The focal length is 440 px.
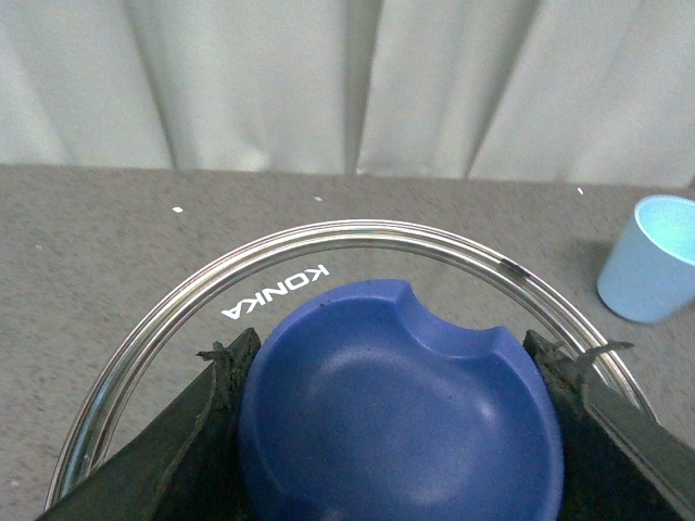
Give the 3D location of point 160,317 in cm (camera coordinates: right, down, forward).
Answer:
(-5.8, 1.5, 13.4)

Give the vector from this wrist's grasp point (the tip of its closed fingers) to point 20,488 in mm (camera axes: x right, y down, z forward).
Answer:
(-199, 109, 147)

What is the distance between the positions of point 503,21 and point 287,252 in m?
0.330

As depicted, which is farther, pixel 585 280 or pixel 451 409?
pixel 585 280

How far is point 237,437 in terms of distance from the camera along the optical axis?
0.262 ft

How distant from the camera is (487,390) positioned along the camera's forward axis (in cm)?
8.4

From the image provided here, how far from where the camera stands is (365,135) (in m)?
0.423

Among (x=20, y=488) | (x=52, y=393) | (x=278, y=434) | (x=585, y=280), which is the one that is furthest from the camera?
(x=585, y=280)

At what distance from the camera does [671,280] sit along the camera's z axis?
1.014ft

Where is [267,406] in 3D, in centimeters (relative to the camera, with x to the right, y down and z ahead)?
(-1.5, 2.6, 8.0)

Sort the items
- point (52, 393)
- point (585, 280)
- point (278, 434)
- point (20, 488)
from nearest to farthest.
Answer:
1. point (278, 434)
2. point (20, 488)
3. point (52, 393)
4. point (585, 280)

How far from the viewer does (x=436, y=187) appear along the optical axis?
463mm

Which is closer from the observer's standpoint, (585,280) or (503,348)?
(503,348)

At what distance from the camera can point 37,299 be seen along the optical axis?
0.338 m

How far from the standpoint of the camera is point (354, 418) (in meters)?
0.083

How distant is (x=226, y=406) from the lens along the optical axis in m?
0.075

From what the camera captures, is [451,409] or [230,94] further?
[230,94]

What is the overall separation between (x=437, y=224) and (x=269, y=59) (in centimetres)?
21.3

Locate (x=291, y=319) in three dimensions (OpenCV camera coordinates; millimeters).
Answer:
(-11, 10, 87)

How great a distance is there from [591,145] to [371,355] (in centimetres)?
46.5

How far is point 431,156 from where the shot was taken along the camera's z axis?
45.5cm

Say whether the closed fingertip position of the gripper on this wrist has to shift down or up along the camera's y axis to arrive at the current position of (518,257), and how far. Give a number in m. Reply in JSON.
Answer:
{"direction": "up", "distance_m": 0.028}

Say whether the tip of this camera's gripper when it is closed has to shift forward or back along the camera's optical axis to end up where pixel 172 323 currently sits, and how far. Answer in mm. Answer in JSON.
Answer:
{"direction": "forward", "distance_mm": 33}

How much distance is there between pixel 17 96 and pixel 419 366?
48.1 cm

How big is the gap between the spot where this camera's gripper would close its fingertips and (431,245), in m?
0.059
